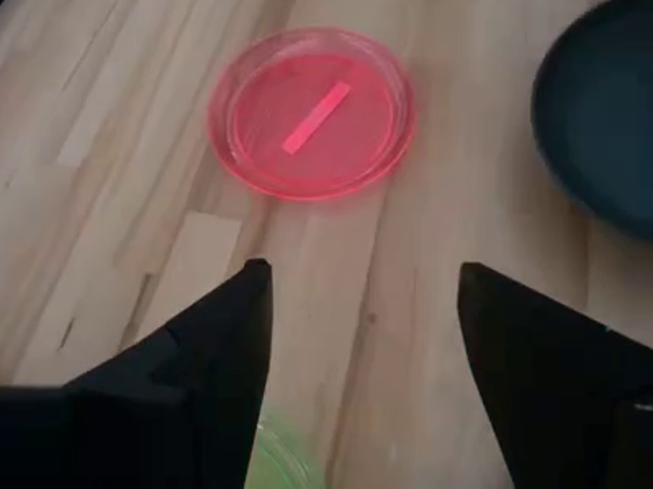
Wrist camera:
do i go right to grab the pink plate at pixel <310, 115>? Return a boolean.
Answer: False
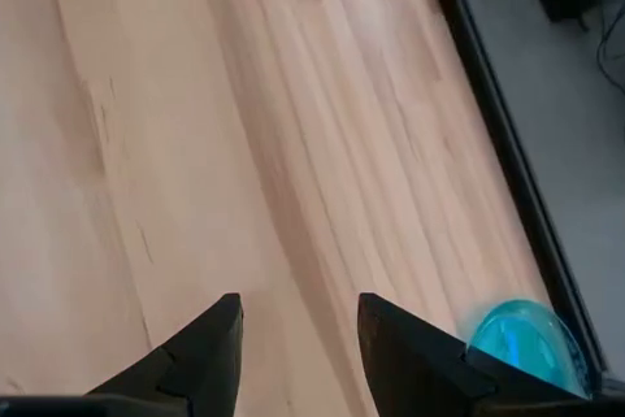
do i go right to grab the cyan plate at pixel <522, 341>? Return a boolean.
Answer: True
